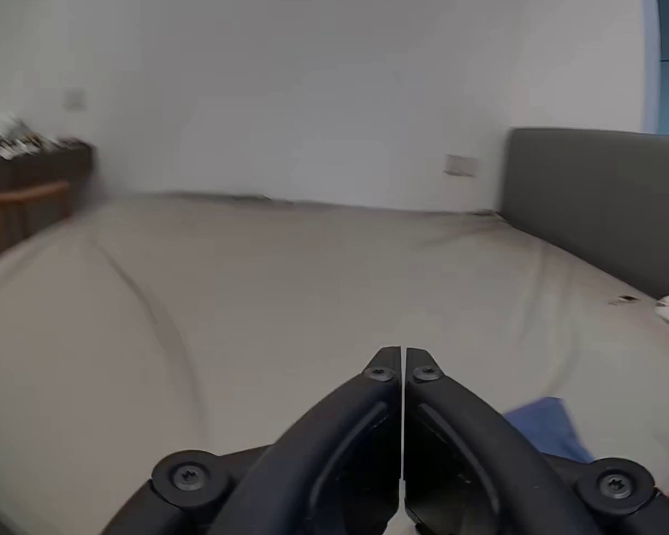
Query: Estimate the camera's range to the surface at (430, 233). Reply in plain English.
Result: Looks like 115.0 centimeters.
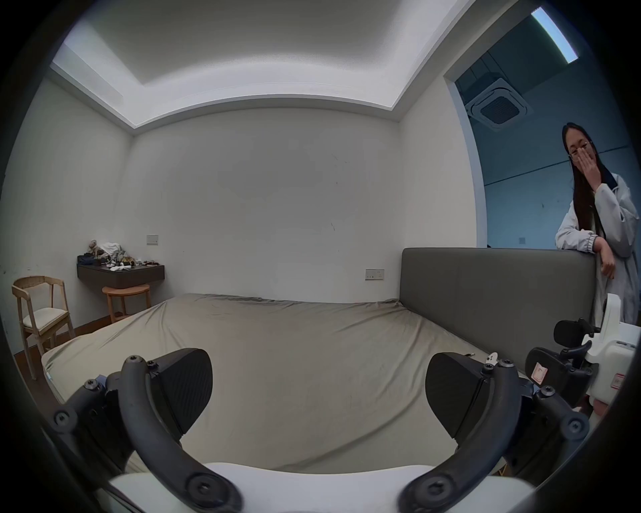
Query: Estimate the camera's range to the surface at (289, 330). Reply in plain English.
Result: Looks like 100.2 centimeters.
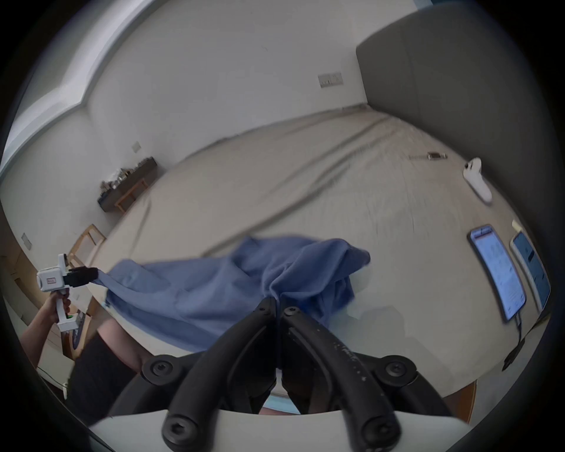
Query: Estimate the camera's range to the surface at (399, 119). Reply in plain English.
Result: Looks like 59.3 centimeters.
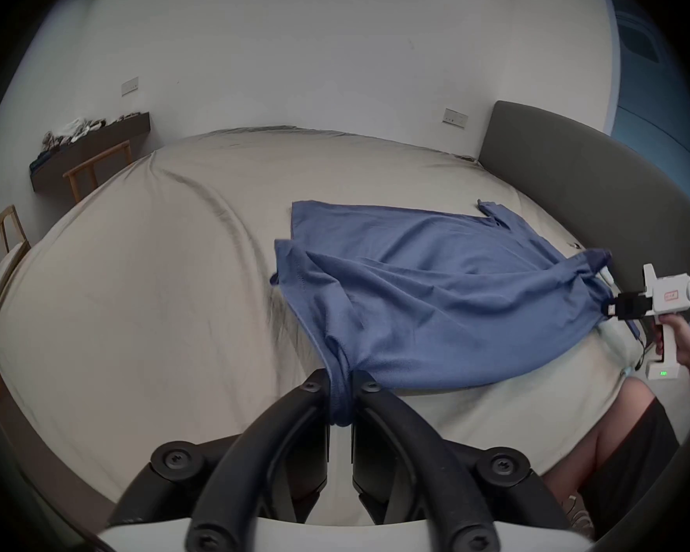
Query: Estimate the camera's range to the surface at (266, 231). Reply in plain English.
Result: Looks like 30.8 centimeters.
